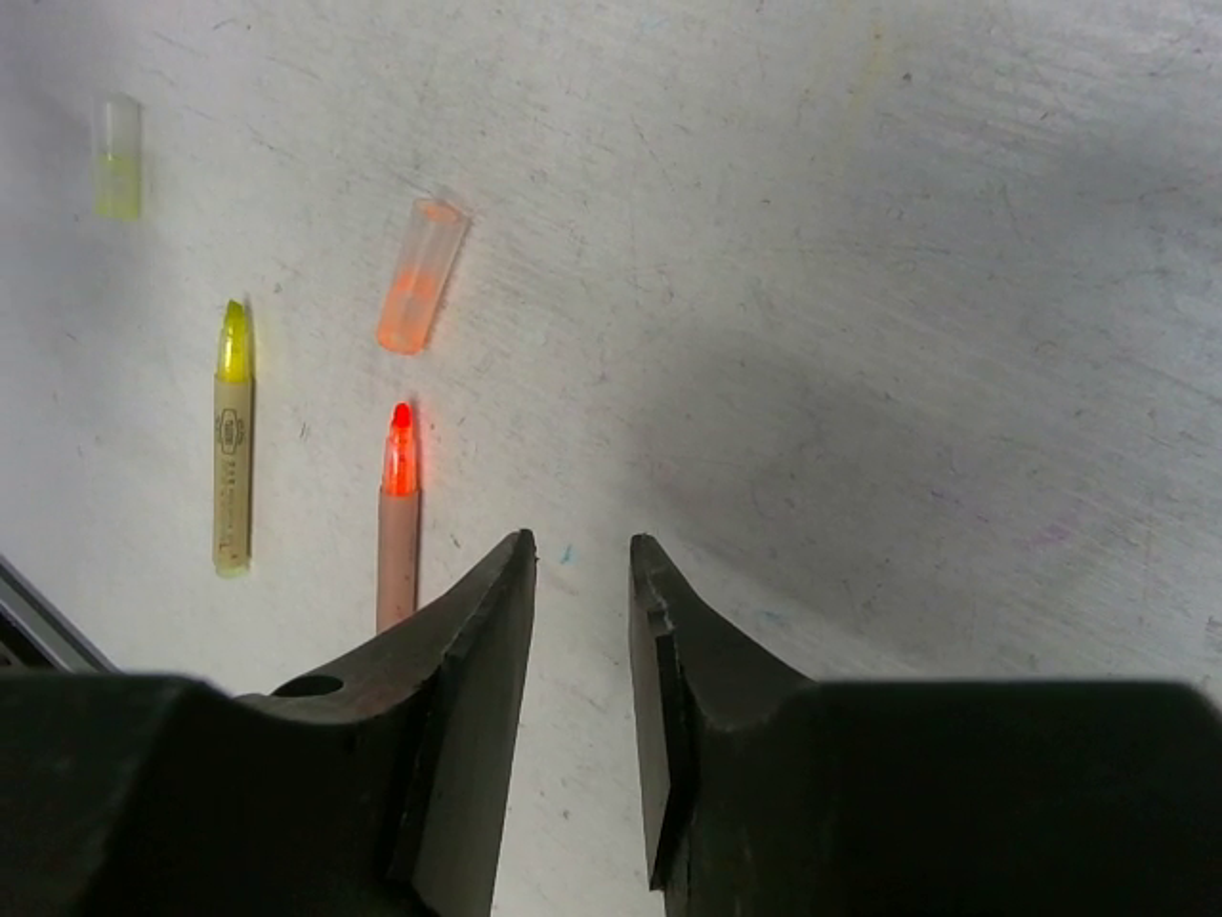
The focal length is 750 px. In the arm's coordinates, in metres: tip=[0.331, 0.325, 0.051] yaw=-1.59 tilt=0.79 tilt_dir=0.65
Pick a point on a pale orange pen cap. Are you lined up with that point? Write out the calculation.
Pale orange pen cap: at (440, 224)
Spot straight below the gripper: (660, 506)
Error right in the picture ≈ -0.056 m
Error up in the picture ≈ 0.063 m
Picture right, in the arm's axes = (cos(yaw), sin(yaw)) = (cos(-1.59), sin(-1.59)) = (-0.019, -1.000)
Picture up, in the arm's axes = (-sin(yaw), cos(yaw)) = (1.000, -0.019)
Move = error right · picture right + error up · picture up = -0.056 · (-0.019, -1.000) + 0.063 · (1.000, -0.019) = (0.064, 0.055) m
Goal = tip + move = (0.331, 0.325) + (0.064, 0.055) = (0.395, 0.380) m
Distance to move = √(0.064² + 0.055²) = 0.084 m
Lined up (within 0.02 m)? 0.084 ≥ 0.02, so no
